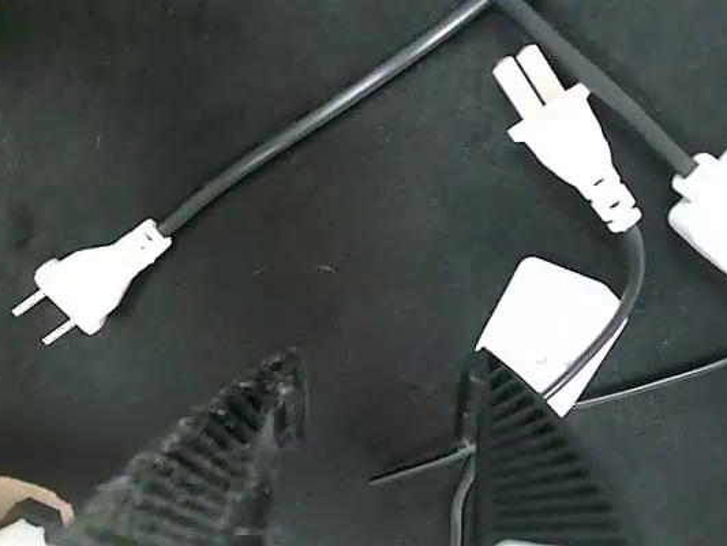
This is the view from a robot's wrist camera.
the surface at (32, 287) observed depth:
0.196 meters
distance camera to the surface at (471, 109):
0.170 meters
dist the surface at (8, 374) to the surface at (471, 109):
0.174 meters
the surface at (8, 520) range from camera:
0.235 meters
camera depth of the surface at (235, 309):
0.197 meters
